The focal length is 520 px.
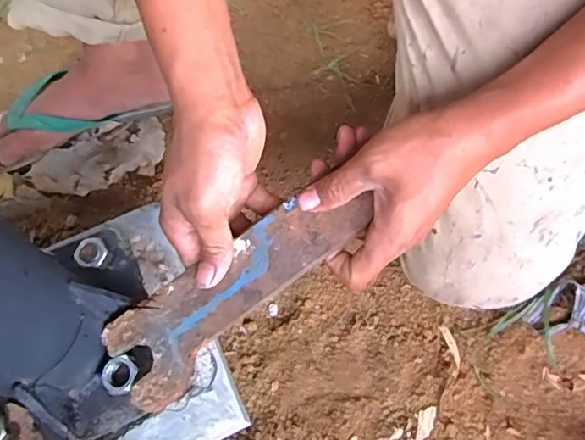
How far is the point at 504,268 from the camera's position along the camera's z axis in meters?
0.405

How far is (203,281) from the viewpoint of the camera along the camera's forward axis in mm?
349

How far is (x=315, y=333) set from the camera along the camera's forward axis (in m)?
0.501

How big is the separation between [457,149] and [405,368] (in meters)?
0.237

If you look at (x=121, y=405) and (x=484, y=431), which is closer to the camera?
(x=121, y=405)

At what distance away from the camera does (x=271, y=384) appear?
1.568 ft

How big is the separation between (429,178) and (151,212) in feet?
0.863

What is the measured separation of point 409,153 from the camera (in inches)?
12.65

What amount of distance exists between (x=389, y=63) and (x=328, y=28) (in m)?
0.104

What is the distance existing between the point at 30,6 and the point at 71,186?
19.7cm

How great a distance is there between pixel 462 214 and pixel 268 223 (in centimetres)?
15.0

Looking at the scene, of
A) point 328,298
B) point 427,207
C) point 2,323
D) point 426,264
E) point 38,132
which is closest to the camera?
point 2,323

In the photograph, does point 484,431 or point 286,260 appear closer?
point 286,260

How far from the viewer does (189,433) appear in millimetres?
402

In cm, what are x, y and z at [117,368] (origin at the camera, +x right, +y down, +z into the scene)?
(-12.0, 10.1, 35.8)

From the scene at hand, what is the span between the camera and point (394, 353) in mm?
484

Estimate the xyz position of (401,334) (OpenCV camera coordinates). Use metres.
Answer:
(0.103, 0.107, 0.491)

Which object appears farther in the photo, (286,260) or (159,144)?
(159,144)

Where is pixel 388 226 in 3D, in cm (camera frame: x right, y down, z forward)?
(6.1, 0.4, 33.3)

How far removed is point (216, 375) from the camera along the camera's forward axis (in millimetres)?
418

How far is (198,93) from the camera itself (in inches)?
12.70

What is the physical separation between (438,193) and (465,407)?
23.5 centimetres

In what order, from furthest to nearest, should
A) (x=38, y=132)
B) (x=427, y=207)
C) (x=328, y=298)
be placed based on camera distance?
(x=38, y=132) > (x=328, y=298) > (x=427, y=207)
